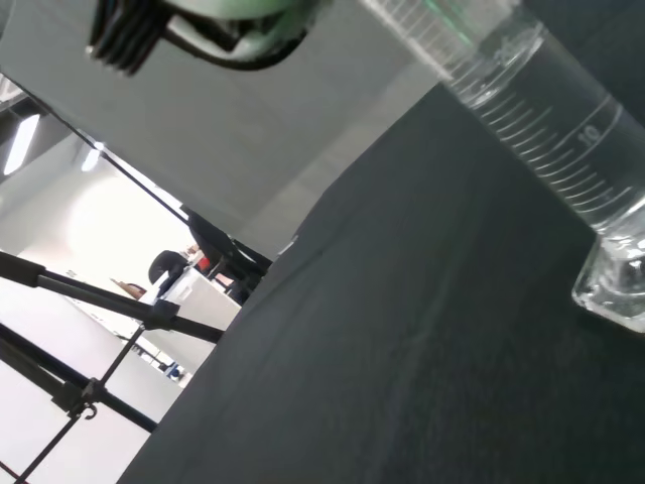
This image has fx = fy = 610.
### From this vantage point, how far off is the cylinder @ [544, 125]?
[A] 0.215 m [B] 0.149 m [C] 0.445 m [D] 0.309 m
[B] 0.149 m

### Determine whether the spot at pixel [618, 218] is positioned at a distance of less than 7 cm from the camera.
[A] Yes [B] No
[B] No

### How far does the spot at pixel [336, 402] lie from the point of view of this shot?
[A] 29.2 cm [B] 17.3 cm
[A] 29.2 cm

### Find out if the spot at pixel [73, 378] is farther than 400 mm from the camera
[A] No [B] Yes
[B] Yes

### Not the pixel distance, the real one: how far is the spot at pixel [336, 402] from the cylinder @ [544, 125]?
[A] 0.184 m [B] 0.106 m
[A] 0.184 m

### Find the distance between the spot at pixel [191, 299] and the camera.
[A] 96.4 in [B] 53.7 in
[A] 96.4 in

